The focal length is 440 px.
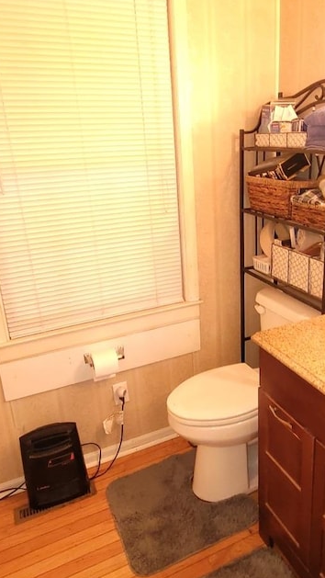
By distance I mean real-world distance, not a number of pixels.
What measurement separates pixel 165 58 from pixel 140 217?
27.0 inches

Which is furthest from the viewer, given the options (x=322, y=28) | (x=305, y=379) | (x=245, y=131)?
(x=245, y=131)

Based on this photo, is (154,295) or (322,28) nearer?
(322,28)

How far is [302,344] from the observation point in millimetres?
1388

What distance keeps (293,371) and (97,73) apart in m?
1.38

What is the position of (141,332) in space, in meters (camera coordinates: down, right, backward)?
(0.20, -0.09, -2.17)

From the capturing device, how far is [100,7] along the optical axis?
1.72 meters

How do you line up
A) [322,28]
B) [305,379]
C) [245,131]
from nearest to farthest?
1. [305,379]
2. [322,28]
3. [245,131]

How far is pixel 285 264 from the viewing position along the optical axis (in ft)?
6.08

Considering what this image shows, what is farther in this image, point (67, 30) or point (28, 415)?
point (28, 415)

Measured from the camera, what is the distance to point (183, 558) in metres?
1.73

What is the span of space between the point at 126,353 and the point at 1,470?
2.50 ft

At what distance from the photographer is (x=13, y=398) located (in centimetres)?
202

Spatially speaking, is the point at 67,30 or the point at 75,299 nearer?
the point at 67,30

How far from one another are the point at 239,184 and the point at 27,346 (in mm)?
1231

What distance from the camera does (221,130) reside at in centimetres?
203

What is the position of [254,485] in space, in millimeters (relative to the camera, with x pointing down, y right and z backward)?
(893, 428, -2015)

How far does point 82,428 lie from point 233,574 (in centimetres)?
95

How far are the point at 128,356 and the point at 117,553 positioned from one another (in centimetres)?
81

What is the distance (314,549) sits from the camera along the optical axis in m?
1.39

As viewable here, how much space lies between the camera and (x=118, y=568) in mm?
1747

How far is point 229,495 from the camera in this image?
1.97m

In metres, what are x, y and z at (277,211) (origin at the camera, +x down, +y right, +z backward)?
(-0.33, 0.49, -1.80)
